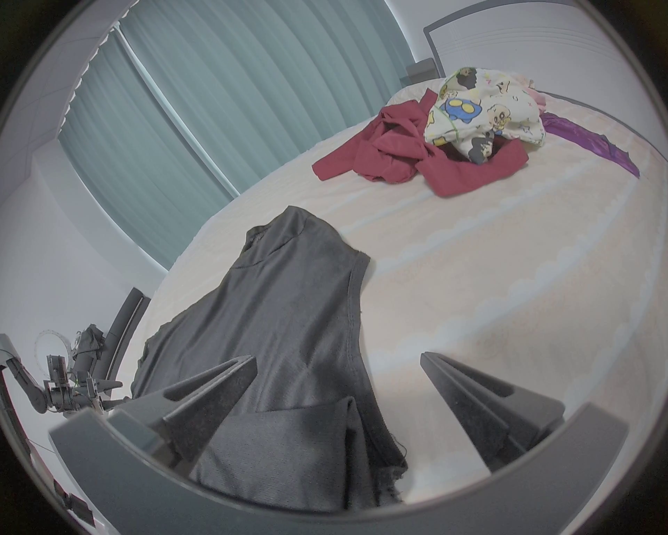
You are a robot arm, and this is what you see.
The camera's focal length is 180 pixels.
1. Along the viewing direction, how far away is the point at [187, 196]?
~1332 millimeters
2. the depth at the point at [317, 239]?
~211 millimeters
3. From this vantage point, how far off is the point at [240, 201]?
~891 millimeters
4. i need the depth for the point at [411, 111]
~253 millimeters
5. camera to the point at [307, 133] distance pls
~1166 millimeters
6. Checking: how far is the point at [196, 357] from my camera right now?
~199 millimeters
